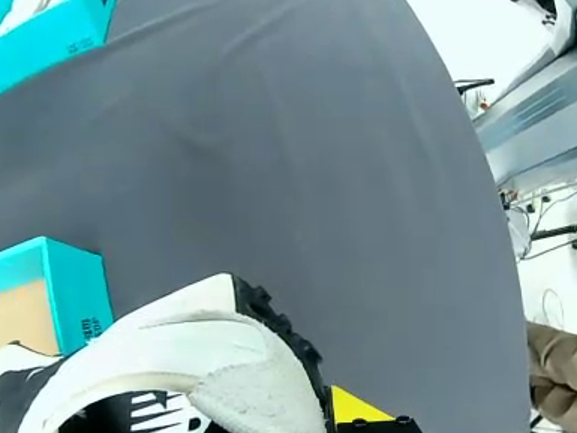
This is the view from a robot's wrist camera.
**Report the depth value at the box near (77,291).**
The depth is 28.0cm.

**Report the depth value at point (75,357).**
The depth is 8.1cm.

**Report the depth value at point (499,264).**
The depth is 46.2cm.

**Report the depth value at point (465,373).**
The depth is 40.4cm.

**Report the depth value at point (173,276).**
The depth is 38.2cm.

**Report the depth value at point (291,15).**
The depth is 52.3cm.

